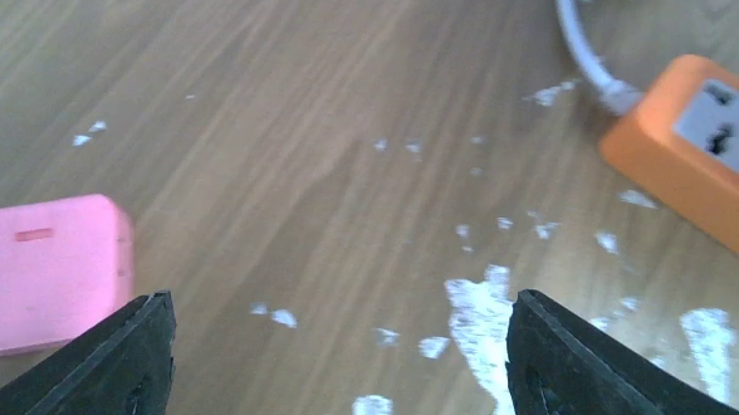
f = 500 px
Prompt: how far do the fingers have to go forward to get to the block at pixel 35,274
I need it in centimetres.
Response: 7.3 centimetres

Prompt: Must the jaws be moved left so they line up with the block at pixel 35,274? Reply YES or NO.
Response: YES

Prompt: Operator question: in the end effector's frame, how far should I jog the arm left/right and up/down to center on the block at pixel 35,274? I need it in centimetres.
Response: 11.3 centimetres to the left, 5.0 centimetres down

